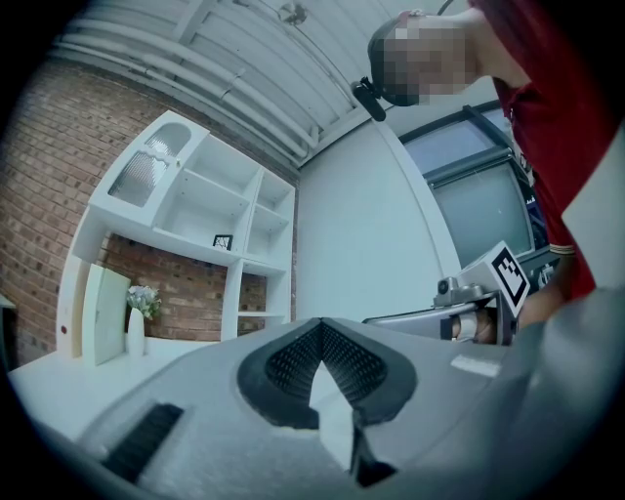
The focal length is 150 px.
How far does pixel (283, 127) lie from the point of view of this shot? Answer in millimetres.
1289mm.
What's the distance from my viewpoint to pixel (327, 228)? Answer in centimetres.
118.5cm.
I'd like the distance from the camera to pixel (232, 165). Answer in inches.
33.3in.
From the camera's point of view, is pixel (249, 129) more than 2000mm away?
No.
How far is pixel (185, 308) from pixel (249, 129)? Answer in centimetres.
154.3cm.
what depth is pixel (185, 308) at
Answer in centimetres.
59.5cm.
